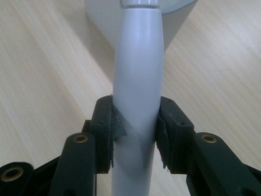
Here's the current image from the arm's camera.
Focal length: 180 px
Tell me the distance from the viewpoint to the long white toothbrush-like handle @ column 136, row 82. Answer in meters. Roughly 0.083 m.
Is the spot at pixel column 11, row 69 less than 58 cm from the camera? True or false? true
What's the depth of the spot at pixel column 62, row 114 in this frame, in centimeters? 22.8 cm.
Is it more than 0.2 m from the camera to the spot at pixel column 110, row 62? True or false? true
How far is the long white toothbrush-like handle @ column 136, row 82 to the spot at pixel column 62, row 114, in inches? roughly 6.9 in
